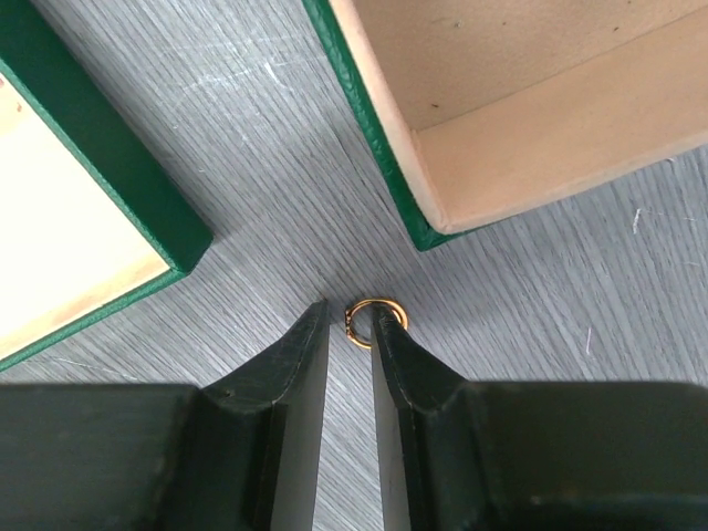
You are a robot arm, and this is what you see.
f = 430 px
the depth at the point at (x=187, y=84) (cm)?
11.4 cm.
How far does the point at (x=509, y=344) lie from the point of view of this shot (cm)?
15.5 cm.
is the point at (x=656, y=299) closer than 30 cm to the camera
Yes.
Is the point at (x=284, y=325) more distant from the camera than 33 cm?
No.
Is the point at (x=481, y=164) more remote from the camera than the point at (x=315, y=47)?
No.
